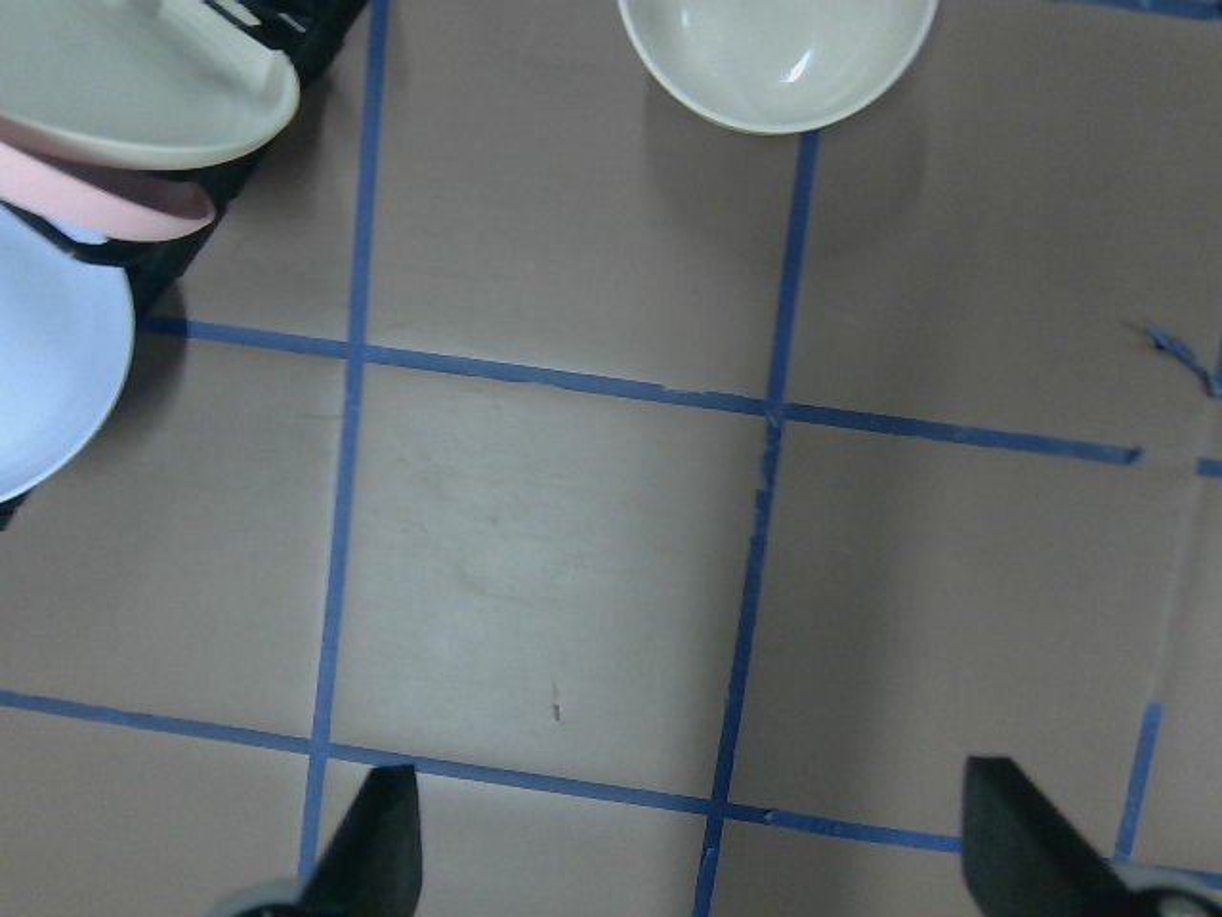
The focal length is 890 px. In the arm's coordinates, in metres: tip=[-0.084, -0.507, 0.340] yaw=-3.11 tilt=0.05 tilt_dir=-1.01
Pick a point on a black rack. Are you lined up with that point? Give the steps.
Black rack: pixel (308, 29)
Where the gripper would land: (657, 517)
Offset right in the image: about -0.177 m
Offset up in the image: about 0.264 m
Image right, in the arm's axes = (cos(yaw), sin(yaw)) = (cos(-3.11), sin(-3.11)) = (-1.000, -0.032)
Image up, in the arm's axes = (-sin(yaw), cos(yaw)) = (0.032, -1.000)
Move = offset right * image right + offset up * image up = -0.177 * (-1.000, -0.032) + 0.264 * (0.032, -1.000) = (0.185, -0.258) m
Goal = tip + move = (-0.084, -0.507) + (0.185, -0.258) = (0.101, -0.765) m
Distance to move = sqrt(0.185^2 + (-0.258)^2) = 0.317 m
Lined up (within 0.02 m)? 0.317 >= 0.02, so no
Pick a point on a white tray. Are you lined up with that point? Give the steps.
White tray: pixel (134, 85)
Where the gripper would land: (657, 517)
Offset right in the image: about -0.243 m
Offset up in the image: about 0.222 m
Image right, in the arm's axes = (cos(yaw), sin(yaw)) = (cos(-3.11), sin(-3.11)) = (-1.000, -0.032)
Image up, in the arm's axes = (-sin(yaw), cos(yaw)) = (0.032, -1.000)
Move = offset right * image right + offset up * image up = -0.243 * (-1.000, -0.032) + 0.222 * (0.032, -1.000) = (0.250, -0.214) m
Goal = tip + move = (-0.084, -0.507) + (0.250, -0.214) = (0.166, -0.721) m
Distance to move = sqrt(0.250^2 + (-0.214)^2) = 0.329 m
Lined up (within 0.02 m)? 0.329 >= 0.02, so no
